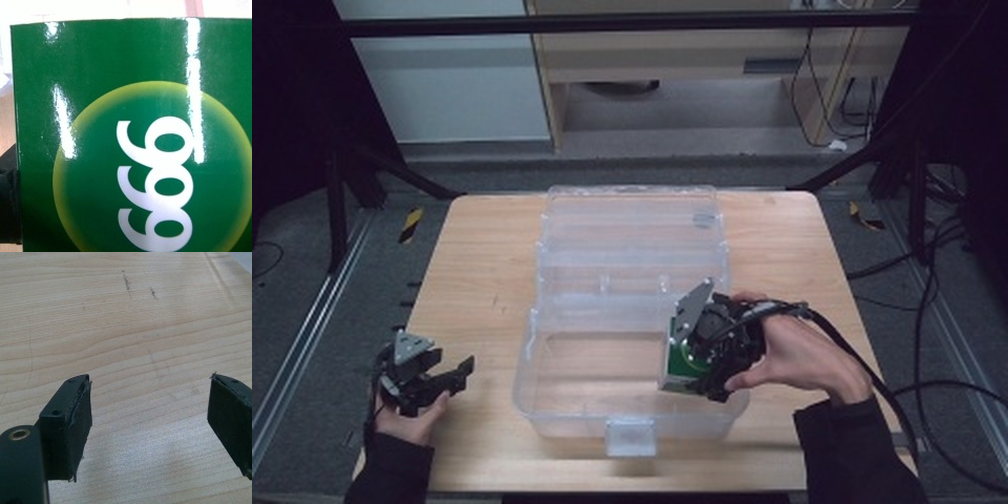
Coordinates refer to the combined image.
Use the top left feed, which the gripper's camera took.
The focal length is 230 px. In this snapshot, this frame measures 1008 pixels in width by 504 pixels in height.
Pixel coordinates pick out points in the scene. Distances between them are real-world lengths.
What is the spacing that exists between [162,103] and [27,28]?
0.042 meters

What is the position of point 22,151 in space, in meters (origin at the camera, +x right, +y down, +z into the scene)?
(-0.030, 0.007, 0.065)

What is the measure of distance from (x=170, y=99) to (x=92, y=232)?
0.044 m

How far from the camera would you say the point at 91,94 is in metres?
0.061

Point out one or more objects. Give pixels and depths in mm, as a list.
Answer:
- green box [151, 138]: 63 mm

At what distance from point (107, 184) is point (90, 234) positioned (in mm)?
16

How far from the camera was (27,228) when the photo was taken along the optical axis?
68mm

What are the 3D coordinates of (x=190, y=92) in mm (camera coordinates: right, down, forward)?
(17, -9, 61)

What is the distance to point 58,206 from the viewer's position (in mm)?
66

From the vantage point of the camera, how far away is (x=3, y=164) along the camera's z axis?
0.072 metres

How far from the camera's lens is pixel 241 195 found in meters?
0.066

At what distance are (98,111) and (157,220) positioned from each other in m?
0.035

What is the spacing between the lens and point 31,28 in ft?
0.202

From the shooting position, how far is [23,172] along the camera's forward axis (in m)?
0.065

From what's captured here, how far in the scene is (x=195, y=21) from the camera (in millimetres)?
58
